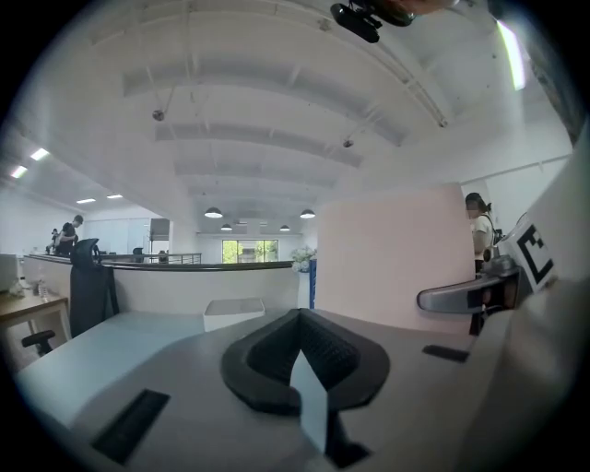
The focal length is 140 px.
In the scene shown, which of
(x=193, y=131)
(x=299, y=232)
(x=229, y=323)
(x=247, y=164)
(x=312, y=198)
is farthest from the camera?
(x=299, y=232)

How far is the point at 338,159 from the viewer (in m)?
3.46

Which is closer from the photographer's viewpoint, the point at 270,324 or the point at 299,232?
the point at 270,324

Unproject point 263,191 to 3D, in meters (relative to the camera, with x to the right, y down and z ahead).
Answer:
(-1.229, -1.675, 4.841)

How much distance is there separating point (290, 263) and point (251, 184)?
434.9 centimetres

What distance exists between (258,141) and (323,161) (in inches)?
73.84

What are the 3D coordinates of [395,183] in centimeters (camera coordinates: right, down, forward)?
(238.6, -130.6, 287.0)

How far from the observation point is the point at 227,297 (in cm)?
64.9

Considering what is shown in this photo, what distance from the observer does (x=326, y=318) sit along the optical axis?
9.5cm

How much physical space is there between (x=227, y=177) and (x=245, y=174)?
0.60m

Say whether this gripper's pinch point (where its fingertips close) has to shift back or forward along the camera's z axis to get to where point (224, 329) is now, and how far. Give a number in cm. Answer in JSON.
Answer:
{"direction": "back", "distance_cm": 3.6}

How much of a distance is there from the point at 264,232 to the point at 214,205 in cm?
241.1

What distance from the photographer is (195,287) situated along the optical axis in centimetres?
59.7

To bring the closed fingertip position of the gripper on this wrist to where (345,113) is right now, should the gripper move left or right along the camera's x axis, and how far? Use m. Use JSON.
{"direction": "right", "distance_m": 0.872}

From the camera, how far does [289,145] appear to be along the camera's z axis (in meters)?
2.99

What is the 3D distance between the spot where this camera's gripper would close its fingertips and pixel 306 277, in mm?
533

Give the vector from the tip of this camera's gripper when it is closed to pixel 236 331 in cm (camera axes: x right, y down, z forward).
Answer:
(-4.6, 0.5, -3.7)

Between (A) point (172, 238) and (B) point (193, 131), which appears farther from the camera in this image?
(A) point (172, 238)

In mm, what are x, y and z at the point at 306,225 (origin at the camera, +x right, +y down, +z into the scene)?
(447, -565, 6547)

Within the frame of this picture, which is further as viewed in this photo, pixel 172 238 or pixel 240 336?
pixel 172 238

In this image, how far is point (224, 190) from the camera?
14.654 feet

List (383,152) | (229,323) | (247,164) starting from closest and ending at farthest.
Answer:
(229,323) < (383,152) < (247,164)

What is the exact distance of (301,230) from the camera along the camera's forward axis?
21.909 feet

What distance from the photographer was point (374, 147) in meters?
2.90

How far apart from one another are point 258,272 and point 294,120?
10.041 ft

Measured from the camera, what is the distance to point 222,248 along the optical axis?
5755 millimetres

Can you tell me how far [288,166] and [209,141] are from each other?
218.9 cm
